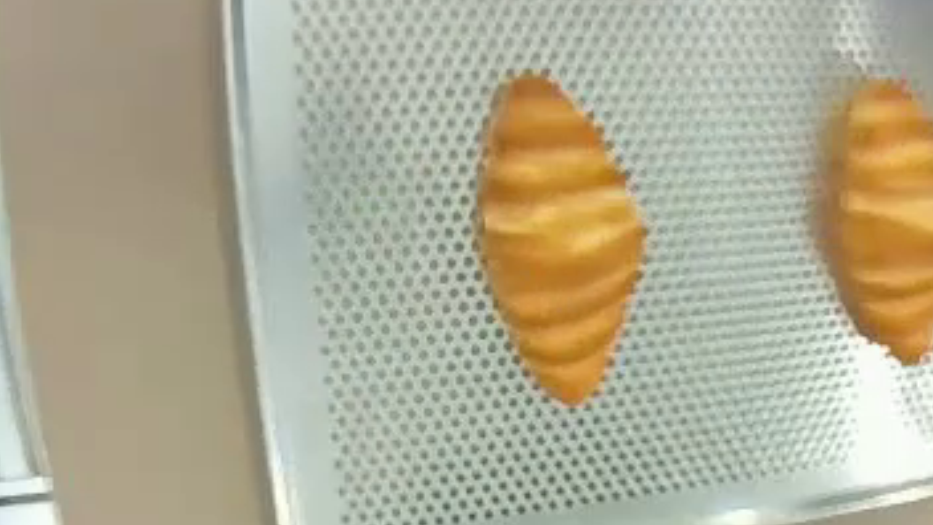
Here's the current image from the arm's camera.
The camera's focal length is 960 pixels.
If a lid made to fit the croissant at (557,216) were put over the perforated metal tray at (711,38), would it be too small?
Yes
Suppose a gap were cut just big enough for the croissant to drop through. Could the perforated metal tray at (711,38) be dropped through it?
No
